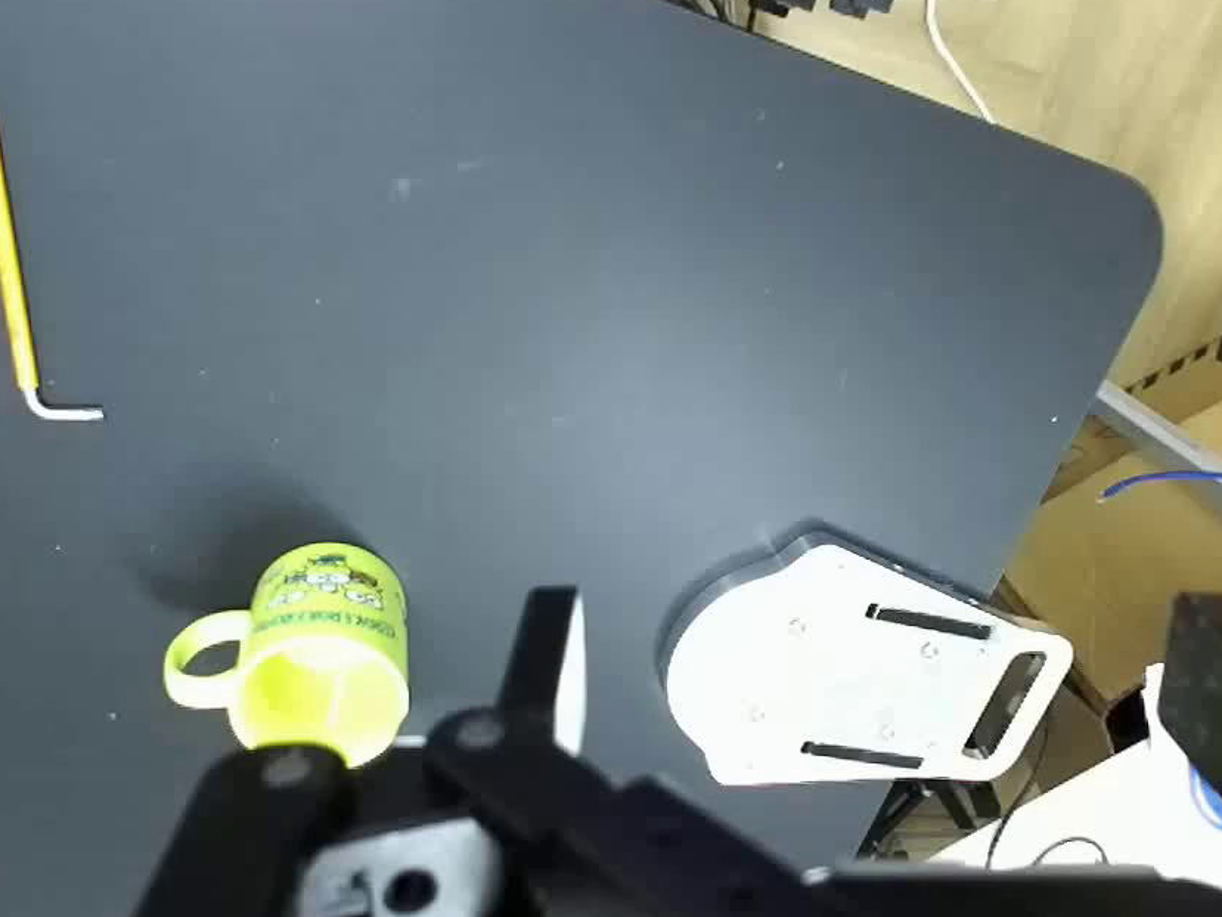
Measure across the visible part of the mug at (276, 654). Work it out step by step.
Actual span: about 12.9 cm
Edges: (166, 654), (405, 654)
Span in the image = 405 - 166 = 239 px
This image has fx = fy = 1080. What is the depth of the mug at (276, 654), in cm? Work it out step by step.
Depth = focal length * actual span / span in the image = 1080 * 12.9 / 239 = 58.3 cm
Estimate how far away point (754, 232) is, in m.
0.580
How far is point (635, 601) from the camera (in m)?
0.676
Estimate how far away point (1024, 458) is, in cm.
69.0
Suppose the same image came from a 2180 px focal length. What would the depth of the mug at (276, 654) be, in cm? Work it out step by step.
Depth = focal length * actual span / span in the image = 2180 * 12.9 / 239 = 117.7 cm
